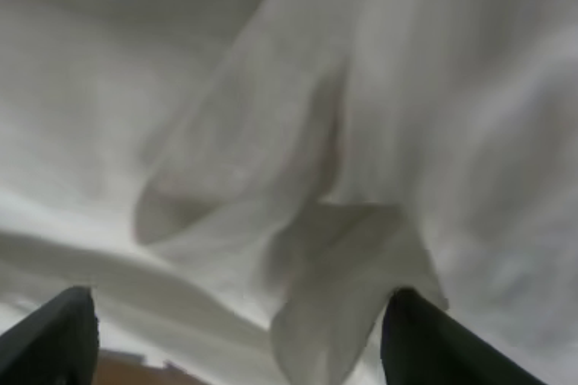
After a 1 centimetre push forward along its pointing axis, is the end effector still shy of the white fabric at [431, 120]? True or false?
true
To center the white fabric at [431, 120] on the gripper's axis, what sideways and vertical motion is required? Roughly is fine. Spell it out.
four centimetres right and three centimetres up
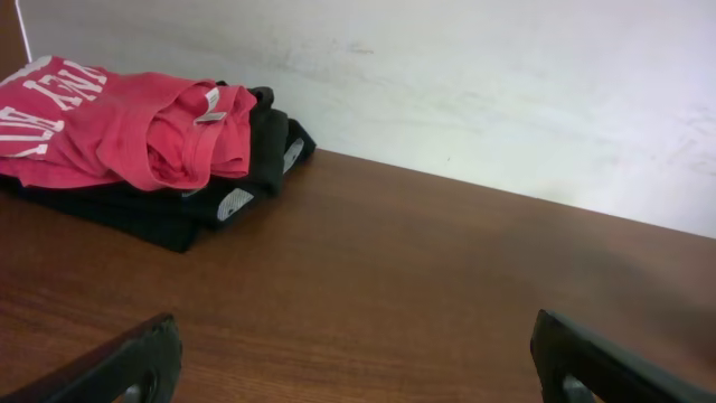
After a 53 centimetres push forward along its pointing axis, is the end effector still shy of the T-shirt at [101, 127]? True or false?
false
